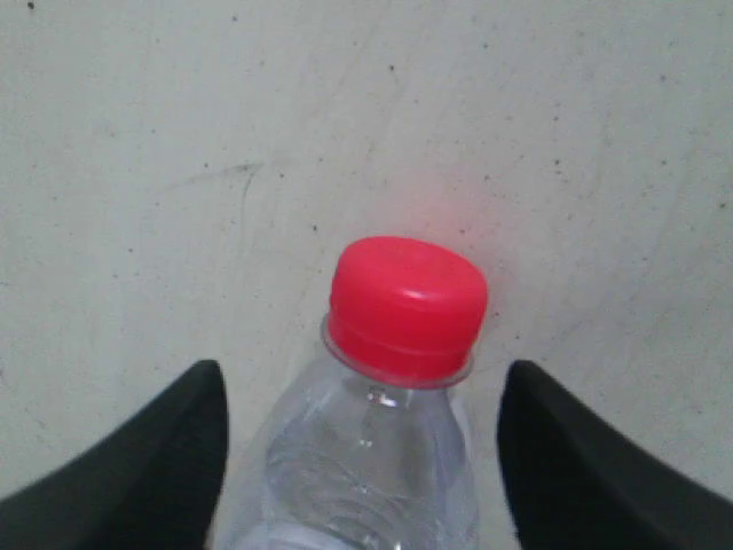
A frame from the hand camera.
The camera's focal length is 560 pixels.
**Question:** Does the spot at pixel <378, 258> or the spot at pixel <85, 266> sit farther from the camera?
**Answer:** The spot at pixel <85, 266>.

**Question:** How much extra depth does the spot at pixel <554, 329> have over the spot at pixel <377, 317>? A rough figure will do.
**Answer:** About 0.02 meters.

**Question:** As seen in the photo, which lies farther from the camera: the spot at pixel <41, 441> or the spot at pixel <603, 116>?
**Answer:** The spot at pixel <41, 441>.

